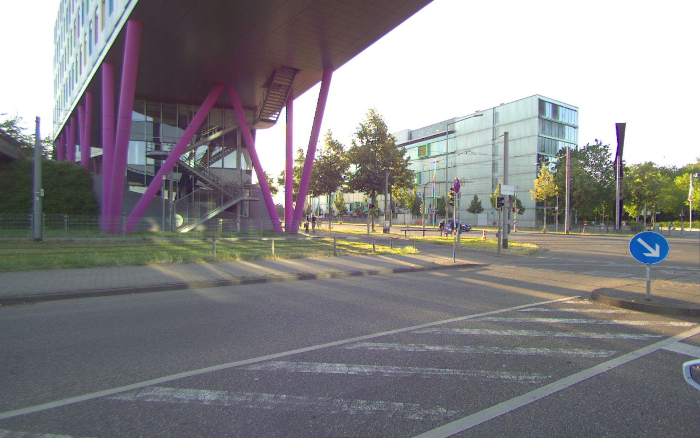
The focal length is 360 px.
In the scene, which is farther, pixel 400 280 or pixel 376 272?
pixel 376 272

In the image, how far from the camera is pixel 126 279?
28.0 ft

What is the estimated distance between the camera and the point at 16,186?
2773cm

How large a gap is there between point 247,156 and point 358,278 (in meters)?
29.3

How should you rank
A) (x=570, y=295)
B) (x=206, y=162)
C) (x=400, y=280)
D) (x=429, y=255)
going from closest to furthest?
(x=570, y=295), (x=400, y=280), (x=429, y=255), (x=206, y=162)

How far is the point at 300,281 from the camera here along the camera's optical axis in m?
9.20

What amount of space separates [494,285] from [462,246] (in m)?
12.3

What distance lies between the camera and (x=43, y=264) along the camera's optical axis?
32.0ft

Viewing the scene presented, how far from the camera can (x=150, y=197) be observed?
33.1 meters

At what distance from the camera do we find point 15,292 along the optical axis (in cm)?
692

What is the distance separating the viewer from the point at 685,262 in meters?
13.9

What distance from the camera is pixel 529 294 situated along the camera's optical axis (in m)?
7.68

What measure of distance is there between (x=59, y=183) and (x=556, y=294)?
36209 millimetres

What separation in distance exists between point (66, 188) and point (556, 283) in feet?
117

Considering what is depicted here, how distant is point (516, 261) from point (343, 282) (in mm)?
9009

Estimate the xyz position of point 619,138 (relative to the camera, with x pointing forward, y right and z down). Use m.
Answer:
(62.70, 46.68, -14.01)

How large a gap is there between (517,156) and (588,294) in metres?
76.9

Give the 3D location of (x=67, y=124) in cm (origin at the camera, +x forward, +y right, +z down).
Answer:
(4293, -3413, -1112)

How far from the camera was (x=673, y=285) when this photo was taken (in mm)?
7969

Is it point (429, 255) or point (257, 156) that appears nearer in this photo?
point (429, 255)

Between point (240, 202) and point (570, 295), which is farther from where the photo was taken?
point (240, 202)

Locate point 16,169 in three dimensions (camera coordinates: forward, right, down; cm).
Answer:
(2898, -2717, -405)

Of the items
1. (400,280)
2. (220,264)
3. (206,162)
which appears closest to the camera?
(400,280)
